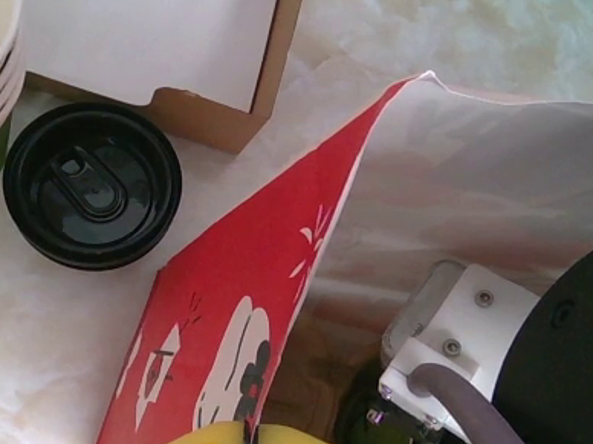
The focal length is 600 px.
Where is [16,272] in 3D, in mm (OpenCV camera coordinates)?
(-150, 27, 310)

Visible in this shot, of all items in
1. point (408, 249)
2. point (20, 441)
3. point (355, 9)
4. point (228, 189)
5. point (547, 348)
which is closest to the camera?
point (547, 348)

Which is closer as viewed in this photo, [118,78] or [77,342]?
[77,342]

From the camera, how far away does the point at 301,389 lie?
1.074 feet

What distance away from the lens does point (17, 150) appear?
29.6cm

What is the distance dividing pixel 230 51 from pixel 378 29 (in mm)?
123

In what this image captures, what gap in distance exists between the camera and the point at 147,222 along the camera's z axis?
31.9 cm

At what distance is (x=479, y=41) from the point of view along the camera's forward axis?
0.478 meters

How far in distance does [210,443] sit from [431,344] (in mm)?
121

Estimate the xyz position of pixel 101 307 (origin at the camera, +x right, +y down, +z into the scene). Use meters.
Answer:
(-0.107, 0.047, 0.323)

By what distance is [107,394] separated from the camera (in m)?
0.314

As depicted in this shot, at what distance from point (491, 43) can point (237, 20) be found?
211 mm

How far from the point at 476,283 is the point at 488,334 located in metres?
0.017

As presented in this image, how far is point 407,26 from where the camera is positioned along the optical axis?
1.490 ft

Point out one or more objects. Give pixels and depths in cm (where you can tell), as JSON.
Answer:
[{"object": "loose lid", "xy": [92, 185], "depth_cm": 31.8}, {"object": "paper bag", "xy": [228, 308]}]

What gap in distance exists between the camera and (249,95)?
379 mm

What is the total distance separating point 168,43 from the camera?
14.34 inches

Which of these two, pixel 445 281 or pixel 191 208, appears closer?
pixel 445 281
